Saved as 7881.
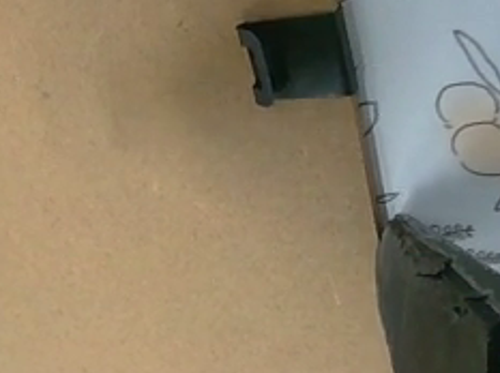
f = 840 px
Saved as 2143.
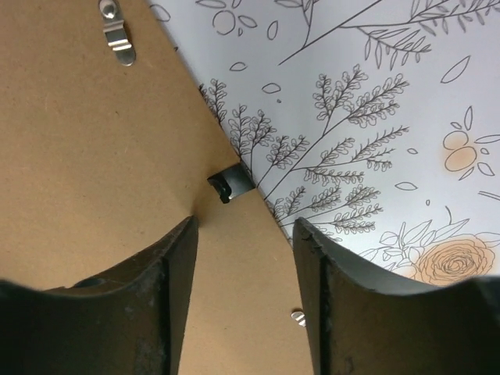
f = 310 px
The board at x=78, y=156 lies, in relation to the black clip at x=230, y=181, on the left side of it in the image.
